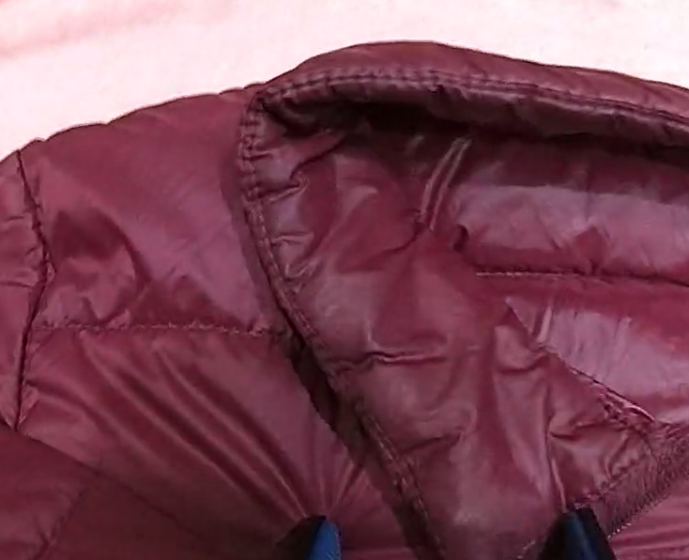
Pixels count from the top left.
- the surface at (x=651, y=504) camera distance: 10 cm
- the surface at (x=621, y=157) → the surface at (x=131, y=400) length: 13 cm
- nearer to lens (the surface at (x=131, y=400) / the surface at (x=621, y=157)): the surface at (x=131, y=400)
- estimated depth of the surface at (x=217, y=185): 13 cm
